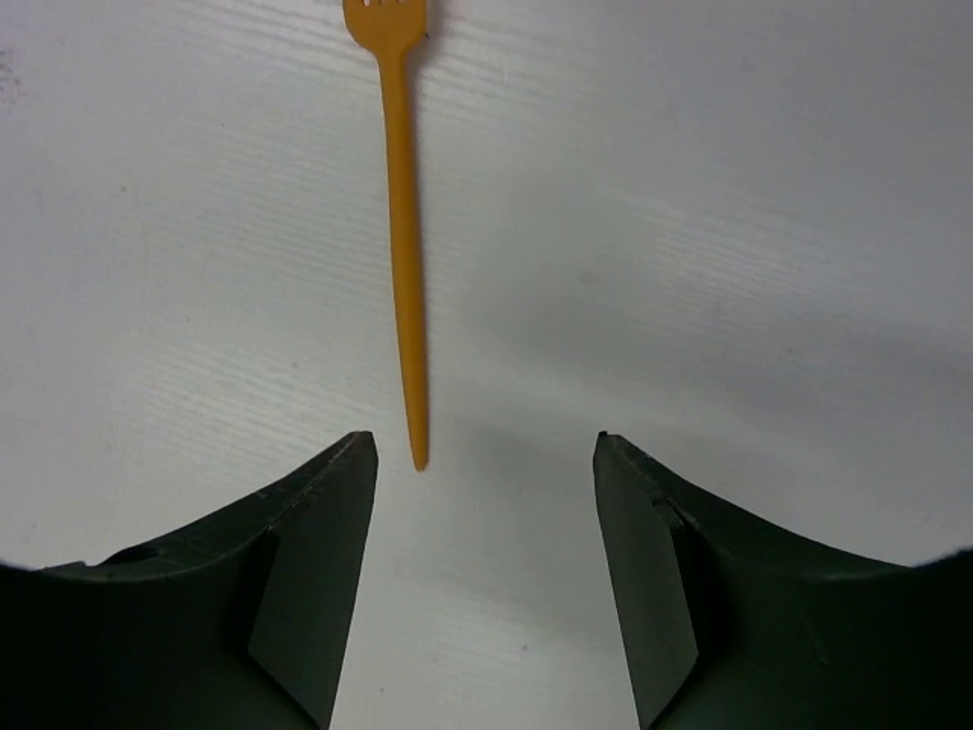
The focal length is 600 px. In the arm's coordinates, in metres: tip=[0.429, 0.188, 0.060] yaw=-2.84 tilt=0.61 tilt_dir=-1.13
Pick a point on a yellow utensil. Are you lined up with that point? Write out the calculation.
Yellow utensil: at (386, 29)
Going straight down, the gripper lands at: (499, 385)
Offset right in the image ≈ -0.030 m
Offset up in the image ≈ 0.106 m
Image right, in the arm's axes = (cos(yaw), sin(yaw)) = (cos(-2.84), sin(-2.84)) = (-0.955, -0.297)
Image up, in the arm's axes = (-sin(yaw), cos(yaw)) = (0.297, -0.955)
Move = offset right · image right + offset up · image up = -0.030 · (-0.955, -0.297) + 0.106 · (0.297, -0.955) = (0.060, -0.092) m
New position = tip + move = (0.429, 0.188) + (0.060, -0.092) = (0.489, 0.096) m
Length of the move = √(0.060² + (-0.092)²) = 0.110 m
Lined up (within 0.02 m)? 0.110 ≥ 0.02, so no
